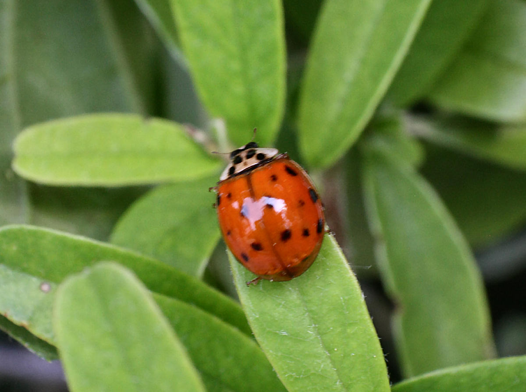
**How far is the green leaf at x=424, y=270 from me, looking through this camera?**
approximately 1.6 in

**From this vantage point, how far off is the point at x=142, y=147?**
approximately 1.5 in

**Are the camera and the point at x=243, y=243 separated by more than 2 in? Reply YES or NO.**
NO

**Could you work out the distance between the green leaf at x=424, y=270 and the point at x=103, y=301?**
approximately 0.8 in

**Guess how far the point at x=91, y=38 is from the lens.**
approximately 1.7 in

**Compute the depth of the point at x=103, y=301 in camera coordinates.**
approximately 1.0 in

